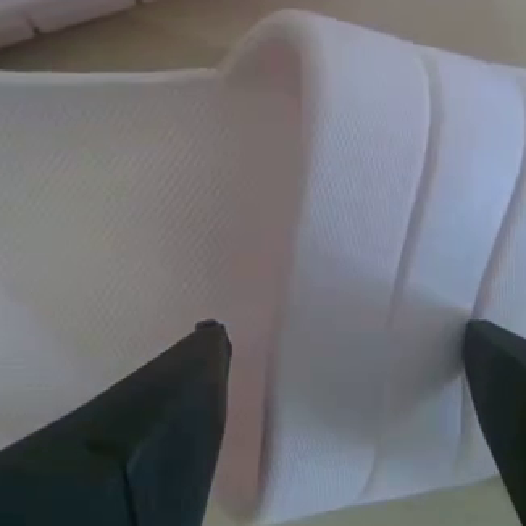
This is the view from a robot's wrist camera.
Distance, please: fingertips to the pink slide at <344, 194>. Report lengths in inches.
Answer: The fingertips are 1.3 inches from the pink slide at <344, 194>.
